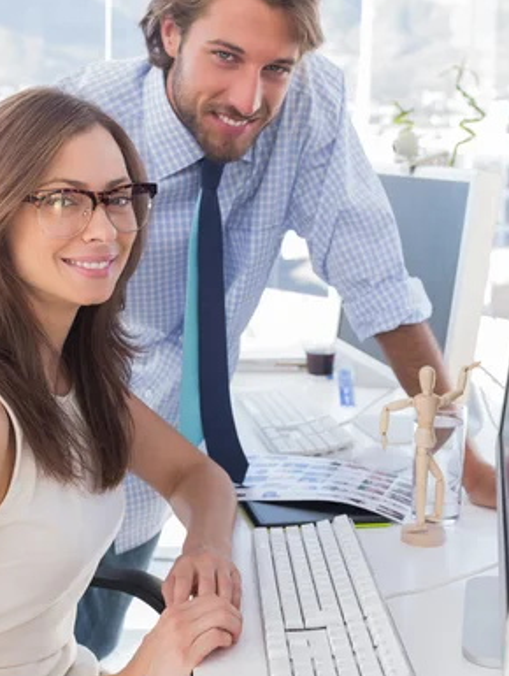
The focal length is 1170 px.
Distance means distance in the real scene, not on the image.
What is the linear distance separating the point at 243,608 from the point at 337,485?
0.46 m

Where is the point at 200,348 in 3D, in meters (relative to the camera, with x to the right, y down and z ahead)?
(-0.09, 0.02, 1.93)

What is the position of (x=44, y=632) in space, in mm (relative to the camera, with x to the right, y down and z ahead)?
(-249, 349, 1377)

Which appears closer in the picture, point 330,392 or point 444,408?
point 444,408

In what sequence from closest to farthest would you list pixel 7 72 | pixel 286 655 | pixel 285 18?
pixel 286 655
pixel 285 18
pixel 7 72

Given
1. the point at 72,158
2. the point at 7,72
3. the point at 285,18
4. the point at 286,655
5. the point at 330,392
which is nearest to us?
the point at 286,655

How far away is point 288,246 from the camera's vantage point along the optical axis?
4.88m

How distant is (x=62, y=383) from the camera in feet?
4.92

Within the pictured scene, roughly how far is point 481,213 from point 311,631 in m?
1.03

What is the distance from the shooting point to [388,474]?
178 centimetres

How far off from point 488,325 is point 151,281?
2868 millimetres

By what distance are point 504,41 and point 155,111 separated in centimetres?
281

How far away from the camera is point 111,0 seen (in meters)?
4.43

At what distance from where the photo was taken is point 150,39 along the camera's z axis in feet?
6.92

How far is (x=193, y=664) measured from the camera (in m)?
1.12

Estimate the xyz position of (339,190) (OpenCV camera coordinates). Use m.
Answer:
(0.15, -0.27, 2.13)

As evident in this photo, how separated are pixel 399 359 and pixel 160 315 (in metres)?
0.43

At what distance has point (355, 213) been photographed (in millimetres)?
2128

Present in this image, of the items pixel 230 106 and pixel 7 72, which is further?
pixel 7 72

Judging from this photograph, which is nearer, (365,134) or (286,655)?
(286,655)

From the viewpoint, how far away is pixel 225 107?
1.97 meters

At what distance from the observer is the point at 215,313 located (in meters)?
1.94

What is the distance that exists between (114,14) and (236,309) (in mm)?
2620
